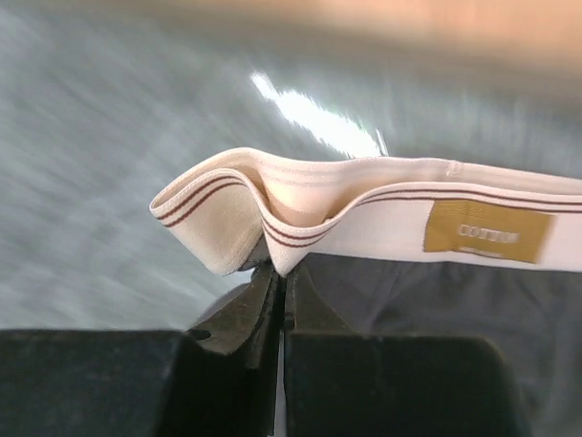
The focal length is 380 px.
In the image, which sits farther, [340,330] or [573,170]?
[573,170]

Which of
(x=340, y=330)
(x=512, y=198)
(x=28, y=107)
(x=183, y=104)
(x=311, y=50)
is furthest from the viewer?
(x=28, y=107)

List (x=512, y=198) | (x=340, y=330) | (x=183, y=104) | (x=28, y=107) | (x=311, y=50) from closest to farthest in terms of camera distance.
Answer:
(x=340, y=330) → (x=512, y=198) → (x=311, y=50) → (x=183, y=104) → (x=28, y=107)

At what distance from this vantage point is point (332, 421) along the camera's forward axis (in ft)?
0.096

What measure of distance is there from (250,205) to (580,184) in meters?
0.150

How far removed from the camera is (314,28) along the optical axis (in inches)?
7.61

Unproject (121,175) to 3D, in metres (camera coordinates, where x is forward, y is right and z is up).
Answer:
(0.228, -0.102, 0.026)

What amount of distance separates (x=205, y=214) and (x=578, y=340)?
7.06 inches

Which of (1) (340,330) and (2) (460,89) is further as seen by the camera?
(2) (460,89)

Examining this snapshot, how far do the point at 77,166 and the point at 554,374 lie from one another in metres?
0.286

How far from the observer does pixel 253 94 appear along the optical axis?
20.5 cm

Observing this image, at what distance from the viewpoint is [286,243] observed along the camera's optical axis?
11.9 cm

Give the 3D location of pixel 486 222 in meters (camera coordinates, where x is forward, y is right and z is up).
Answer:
(0.168, 0.089, -0.002)

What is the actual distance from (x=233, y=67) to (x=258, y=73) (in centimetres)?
1.5

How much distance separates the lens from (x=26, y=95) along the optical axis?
241 millimetres

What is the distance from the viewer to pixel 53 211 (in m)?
0.242

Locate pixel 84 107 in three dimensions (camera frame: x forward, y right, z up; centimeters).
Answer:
(23.1, -12.7, 6.8)

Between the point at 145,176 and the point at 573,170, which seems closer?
the point at 573,170

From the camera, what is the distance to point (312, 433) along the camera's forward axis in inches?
1.13

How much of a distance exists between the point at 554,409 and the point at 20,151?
1.109 feet

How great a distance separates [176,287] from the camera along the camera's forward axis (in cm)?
22.4

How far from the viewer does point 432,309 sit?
0.187 m

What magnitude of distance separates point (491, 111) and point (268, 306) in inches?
5.88
